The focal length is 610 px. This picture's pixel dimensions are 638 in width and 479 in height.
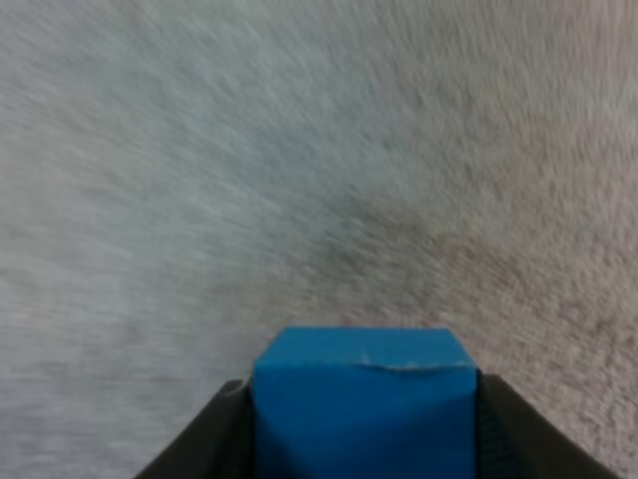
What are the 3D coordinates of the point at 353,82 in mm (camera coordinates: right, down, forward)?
(9, -57, 207)

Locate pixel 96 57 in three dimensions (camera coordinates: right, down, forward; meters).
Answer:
(-0.079, -0.066, 0.210)

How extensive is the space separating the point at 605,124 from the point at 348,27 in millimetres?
92

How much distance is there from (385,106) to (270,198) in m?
0.050

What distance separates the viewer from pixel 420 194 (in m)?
0.207

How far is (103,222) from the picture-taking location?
21.3 centimetres

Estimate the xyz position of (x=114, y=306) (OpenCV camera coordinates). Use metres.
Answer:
(-0.074, 0.020, 0.214)

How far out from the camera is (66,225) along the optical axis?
0.700 ft

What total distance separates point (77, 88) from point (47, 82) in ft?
0.035

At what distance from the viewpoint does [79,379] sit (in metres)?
0.215

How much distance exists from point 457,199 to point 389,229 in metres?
0.025

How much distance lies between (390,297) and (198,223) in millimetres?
71

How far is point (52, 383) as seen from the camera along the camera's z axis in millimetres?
215

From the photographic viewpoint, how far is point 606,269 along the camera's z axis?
206 mm

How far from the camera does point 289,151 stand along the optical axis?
0.685ft

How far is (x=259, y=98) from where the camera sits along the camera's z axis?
0.684ft

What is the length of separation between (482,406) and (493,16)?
150 mm

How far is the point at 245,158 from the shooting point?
209mm
